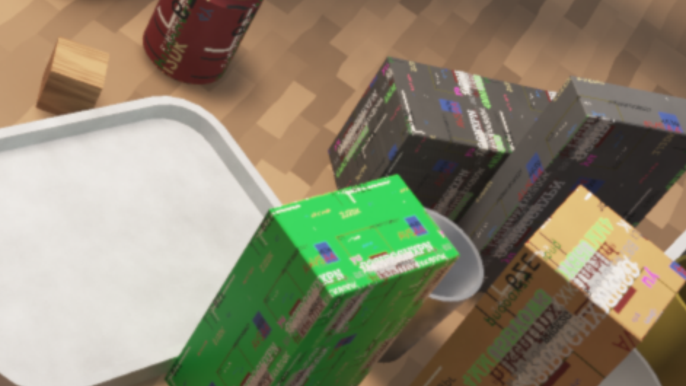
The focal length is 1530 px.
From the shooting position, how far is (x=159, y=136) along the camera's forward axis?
1.023 m

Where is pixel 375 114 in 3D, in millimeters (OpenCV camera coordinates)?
(21, -53, 1036)

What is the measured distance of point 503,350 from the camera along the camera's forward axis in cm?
82.4

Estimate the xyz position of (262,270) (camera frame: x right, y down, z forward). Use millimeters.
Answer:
(-42, 41, 803)

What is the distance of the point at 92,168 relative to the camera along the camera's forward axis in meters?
0.975

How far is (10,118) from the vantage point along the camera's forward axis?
3.205 feet

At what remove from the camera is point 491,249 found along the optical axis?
1.029 meters

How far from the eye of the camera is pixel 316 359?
0.828 meters

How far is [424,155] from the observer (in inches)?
39.61

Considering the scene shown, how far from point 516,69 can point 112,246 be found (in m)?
0.456

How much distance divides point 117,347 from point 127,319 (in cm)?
2.3

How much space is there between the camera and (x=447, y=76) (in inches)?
41.22

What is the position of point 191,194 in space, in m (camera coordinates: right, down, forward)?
(-0.099, 0.001, 0.999)

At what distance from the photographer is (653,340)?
1038mm
